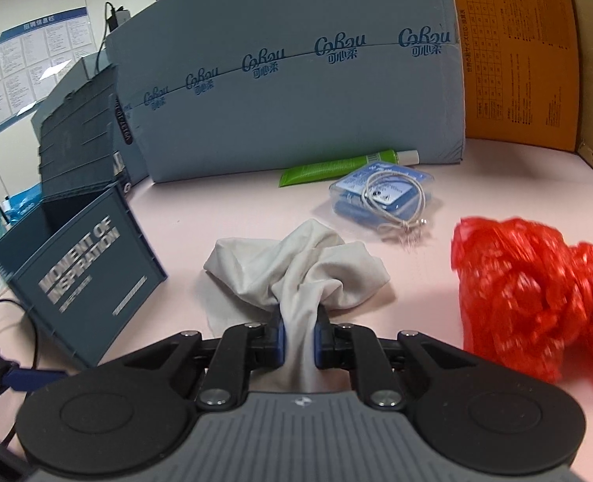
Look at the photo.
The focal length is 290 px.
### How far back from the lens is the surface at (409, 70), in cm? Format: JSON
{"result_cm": 23.6}

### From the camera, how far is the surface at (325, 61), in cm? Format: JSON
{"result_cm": 25.6}

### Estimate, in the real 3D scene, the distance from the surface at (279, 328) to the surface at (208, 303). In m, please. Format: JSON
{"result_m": 0.102}

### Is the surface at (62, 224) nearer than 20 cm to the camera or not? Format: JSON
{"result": false}

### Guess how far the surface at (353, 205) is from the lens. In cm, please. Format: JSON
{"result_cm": 23.1}

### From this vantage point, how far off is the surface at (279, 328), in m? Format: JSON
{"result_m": 0.108}

